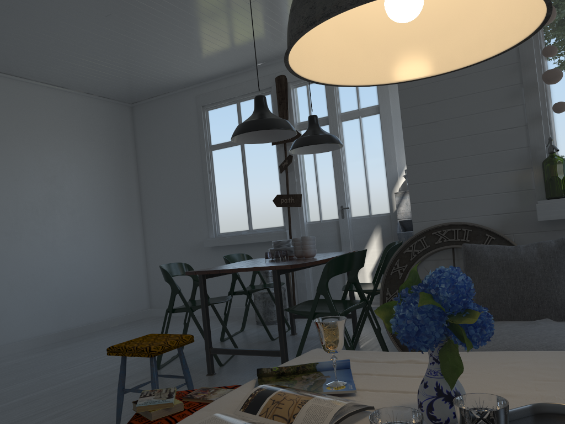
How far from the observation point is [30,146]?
677 centimetres

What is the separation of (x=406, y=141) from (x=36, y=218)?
17.3 ft

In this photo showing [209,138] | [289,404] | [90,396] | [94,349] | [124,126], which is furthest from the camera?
[124,126]

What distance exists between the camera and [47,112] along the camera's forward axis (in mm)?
7050

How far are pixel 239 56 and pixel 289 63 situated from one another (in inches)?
231

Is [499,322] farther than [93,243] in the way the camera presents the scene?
No

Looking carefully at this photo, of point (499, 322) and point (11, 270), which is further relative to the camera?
point (11, 270)

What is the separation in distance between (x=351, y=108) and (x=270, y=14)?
1685 millimetres

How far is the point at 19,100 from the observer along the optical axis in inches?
263

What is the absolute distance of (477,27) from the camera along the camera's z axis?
52.0 inches

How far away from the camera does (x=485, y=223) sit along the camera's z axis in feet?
11.6

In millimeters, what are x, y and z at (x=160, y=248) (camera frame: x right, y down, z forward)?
(-2048, 468, 8236)

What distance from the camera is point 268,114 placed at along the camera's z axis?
15.3 feet

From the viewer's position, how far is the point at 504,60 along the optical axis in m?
3.45

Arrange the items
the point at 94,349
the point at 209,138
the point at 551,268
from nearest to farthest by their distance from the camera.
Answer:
1. the point at 551,268
2. the point at 94,349
3. the point at 209,138

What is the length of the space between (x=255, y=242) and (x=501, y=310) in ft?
15.0

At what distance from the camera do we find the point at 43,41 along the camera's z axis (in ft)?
18.6

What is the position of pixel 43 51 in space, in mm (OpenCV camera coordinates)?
(-2910, -2058, 5952)

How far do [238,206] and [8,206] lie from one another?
10.2 feet

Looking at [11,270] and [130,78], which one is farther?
[130,78]

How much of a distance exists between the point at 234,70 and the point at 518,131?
15.8ft

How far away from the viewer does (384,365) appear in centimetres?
163

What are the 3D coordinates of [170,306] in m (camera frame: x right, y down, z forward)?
(-1.06, 0.81, 4.64)
